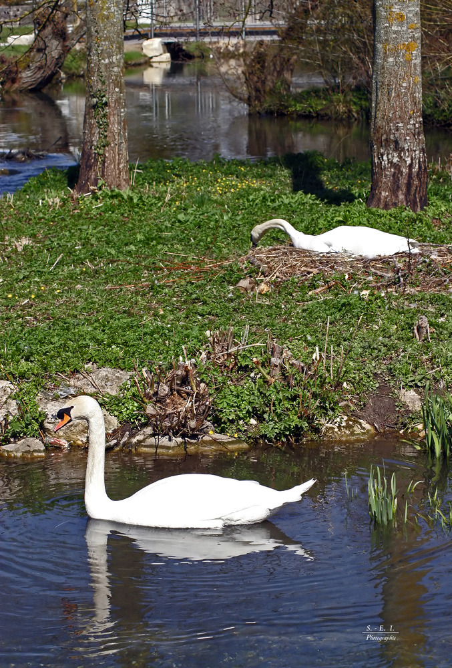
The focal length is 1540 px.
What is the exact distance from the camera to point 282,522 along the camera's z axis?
12.8m

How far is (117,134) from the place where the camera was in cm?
2828

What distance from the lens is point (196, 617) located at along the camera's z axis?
10.3 m

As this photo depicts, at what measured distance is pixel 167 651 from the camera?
32.0ft

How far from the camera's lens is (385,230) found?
23.3 meters

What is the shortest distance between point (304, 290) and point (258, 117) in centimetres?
4564

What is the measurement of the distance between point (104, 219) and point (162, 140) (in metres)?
25.2

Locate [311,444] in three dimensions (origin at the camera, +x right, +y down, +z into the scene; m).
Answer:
(0.89, 1.15, 16.06)

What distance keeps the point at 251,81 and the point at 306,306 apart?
47275 mm

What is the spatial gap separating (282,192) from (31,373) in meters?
13.6

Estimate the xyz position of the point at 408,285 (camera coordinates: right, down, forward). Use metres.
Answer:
(2.29, -0.61, 19.25)

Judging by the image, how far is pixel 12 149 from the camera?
46156 millimetres

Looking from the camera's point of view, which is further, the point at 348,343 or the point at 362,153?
the point at 362,153

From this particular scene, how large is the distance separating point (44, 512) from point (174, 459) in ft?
8.24

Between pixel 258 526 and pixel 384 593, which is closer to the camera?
pixel 384 593

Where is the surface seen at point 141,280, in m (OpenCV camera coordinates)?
(-1.14, -0.72, 20.61)

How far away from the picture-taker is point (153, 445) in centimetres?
1600

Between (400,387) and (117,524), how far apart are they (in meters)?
4.80

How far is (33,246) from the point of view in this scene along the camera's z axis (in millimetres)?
23375

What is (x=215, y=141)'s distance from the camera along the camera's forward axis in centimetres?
5087

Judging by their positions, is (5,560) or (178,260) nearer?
(5,560)

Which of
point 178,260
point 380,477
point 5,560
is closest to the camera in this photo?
point 5,560

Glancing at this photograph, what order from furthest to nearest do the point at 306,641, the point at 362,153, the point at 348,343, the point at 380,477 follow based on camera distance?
the point at 362,153 > the point at 348,343 > the point at 380,477 > the point at 306,641
